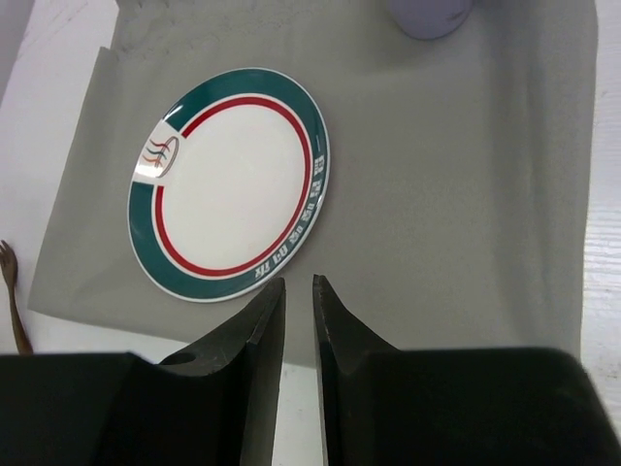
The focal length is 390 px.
Q: Find the plate. Give the pixel, then the depth in millimetres.
A: <228, 184>, 328 mm
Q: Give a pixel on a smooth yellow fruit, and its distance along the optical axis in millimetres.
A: There isn't a smooth yellow fruit in this view.
